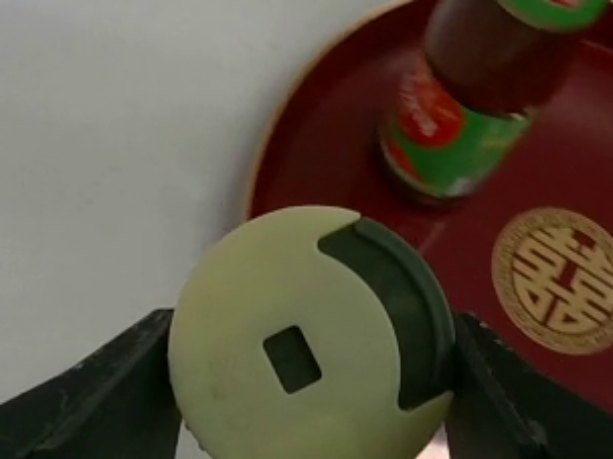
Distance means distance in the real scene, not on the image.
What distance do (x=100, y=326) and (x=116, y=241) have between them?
0.121 ft

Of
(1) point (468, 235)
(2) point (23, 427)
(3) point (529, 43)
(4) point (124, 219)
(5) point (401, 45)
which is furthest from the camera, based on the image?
(5) point (401, 45)

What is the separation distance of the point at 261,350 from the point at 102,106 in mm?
257

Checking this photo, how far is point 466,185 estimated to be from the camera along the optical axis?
33.6cm

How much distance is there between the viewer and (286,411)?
0.12 m

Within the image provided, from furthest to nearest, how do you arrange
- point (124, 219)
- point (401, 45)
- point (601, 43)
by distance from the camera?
1. point (601, 43)
2. point (401, 45)
3. point (124, 219)

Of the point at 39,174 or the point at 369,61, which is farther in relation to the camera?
the point at 369,61

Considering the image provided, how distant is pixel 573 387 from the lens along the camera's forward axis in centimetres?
33.8

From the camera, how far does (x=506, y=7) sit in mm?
246

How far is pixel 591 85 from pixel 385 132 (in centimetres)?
13.6

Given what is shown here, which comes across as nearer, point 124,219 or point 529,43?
point 529,43

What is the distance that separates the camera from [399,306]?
12.5cm

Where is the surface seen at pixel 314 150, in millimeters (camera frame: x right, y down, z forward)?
(4, -36, 361)

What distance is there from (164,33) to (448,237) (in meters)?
0.16

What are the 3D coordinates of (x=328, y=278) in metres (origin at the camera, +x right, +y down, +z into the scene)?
(0.004, 0.008, 0.125)

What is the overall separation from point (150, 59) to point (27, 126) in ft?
0.21

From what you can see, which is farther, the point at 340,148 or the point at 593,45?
the point at 593,45

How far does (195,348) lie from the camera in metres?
0.12

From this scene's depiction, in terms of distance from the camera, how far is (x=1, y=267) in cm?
31.9

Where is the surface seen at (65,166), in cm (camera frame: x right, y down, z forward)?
(-10.2, -2.7, 34.1)

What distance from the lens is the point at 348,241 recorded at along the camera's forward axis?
12.7 centimetres

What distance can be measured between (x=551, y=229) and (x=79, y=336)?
8.50 inches

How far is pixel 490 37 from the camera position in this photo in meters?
0.26
